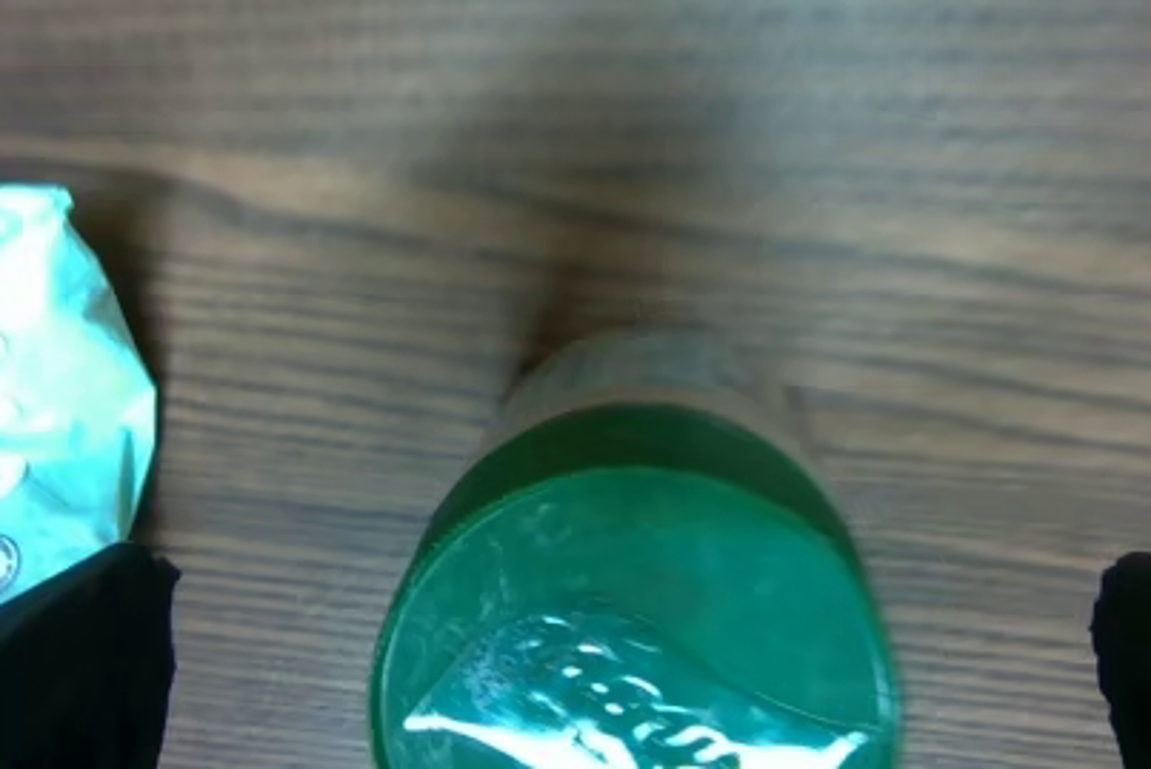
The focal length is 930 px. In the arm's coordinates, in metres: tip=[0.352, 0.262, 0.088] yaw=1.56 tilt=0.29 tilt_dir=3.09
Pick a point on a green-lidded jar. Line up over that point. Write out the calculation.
Green-lidded jar: at (635, 633)
Where the gripper would land: (652, 582)
Offset right in the picture ≈ -0.002 m
Offset up in the picture ≈ -0.005 m
Picture right, in the arm's axes = (cos(yaw), sin(yaw)) = (cos(1.56), sin(1.56)) = (0.011, 1.000)
Picture up, in the arm's axes = (-sin(yaw), cos(yaw)) = (-1.000, 0.011)
Move = offset right × picture right + offset up × picture up = -0.002 × (0.011, 1.000) + (-0.005) × (-1.000, 0.011) = (0.005, -0.002) m
New position = tip + move = (0.352, 0.262) + (0.005, -0.002) = (0.357, 0.260) m
Distance to move = √(0.005² + (-0.002)²) = 0.005 m
Already lined up (within 0.02 m)? 0.005 < 0.02, so yes
